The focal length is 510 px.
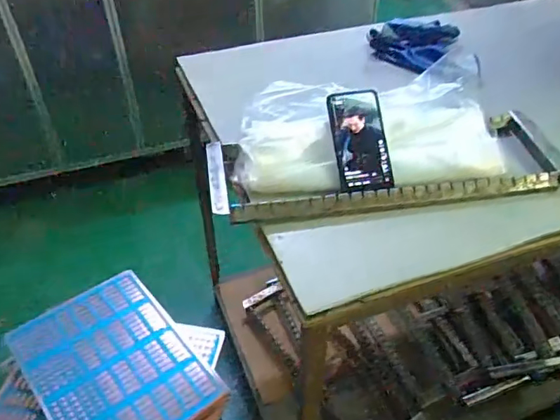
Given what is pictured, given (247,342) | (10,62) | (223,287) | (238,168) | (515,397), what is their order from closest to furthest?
(515,397) < (238,168) < (247,342) < (223,287) < (10,62)

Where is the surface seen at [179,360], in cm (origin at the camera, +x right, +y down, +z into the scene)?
(-16.9, 25.3, 84.5)

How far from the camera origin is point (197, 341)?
2.920 feet

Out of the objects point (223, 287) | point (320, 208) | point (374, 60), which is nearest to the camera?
point (320, 208)

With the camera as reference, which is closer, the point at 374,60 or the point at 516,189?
the point at 516,189

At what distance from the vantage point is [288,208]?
718 millimetres

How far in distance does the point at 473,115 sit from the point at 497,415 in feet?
1.49

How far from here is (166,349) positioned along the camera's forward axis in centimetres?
86.0

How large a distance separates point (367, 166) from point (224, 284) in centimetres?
86.5

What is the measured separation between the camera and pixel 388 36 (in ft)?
3.62

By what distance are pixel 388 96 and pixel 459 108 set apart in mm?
128

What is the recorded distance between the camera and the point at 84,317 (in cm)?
87.3

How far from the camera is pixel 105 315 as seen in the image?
884 millimetres

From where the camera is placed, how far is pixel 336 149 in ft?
2.55

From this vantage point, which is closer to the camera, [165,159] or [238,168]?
[238,168]

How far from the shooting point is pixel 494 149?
0.78m

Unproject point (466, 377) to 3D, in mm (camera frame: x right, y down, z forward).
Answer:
(229, 206, 614)

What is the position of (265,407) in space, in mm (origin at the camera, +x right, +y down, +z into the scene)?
(-38, 506, 1283)

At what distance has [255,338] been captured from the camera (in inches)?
54.14

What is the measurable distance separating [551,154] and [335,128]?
368 mm

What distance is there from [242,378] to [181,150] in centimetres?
72.4

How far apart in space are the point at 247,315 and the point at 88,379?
654 mm
